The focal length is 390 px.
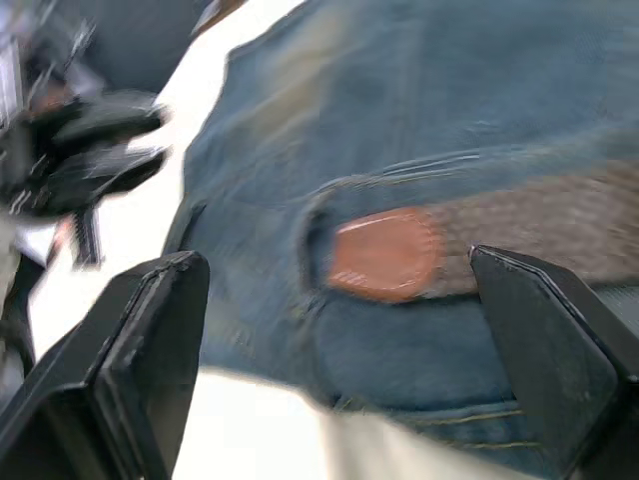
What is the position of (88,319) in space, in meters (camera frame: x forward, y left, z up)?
(0.064, 0.038, -0.014)

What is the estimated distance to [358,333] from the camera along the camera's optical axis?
135 mm

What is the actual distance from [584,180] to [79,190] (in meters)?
0.204

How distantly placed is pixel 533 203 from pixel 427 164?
0.172 feet

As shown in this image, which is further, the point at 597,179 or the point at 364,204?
the point at 364,204

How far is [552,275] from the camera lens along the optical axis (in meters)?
0.072

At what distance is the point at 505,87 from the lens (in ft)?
0.509

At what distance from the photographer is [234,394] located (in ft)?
0.615

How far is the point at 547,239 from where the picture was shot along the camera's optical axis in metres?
0.103

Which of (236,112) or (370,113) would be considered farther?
(236,112)

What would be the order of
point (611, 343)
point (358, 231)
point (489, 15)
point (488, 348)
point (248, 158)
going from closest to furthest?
1. point (611, 343)
2. point (488, 348)
3. point (358, 231)
4. point (489, 15)
5. point (248, 158)

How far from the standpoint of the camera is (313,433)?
0.145 metres

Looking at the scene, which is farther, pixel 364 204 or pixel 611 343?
pixel 364 204

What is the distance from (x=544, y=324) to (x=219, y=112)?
0.387 metres

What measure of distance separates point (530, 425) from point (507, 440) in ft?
0.062

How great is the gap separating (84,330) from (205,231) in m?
0.233

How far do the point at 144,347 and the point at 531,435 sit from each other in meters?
0.081

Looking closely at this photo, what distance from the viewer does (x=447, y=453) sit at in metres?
0.105

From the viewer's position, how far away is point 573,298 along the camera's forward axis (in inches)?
2.55

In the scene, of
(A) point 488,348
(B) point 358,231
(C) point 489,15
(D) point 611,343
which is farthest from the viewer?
(C) point 489,15

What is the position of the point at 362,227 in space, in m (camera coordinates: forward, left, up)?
(0.136, -0.016, 0.003)

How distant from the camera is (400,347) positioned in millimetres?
121

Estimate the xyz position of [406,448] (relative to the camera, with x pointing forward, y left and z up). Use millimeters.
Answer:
(116, -27, -64)
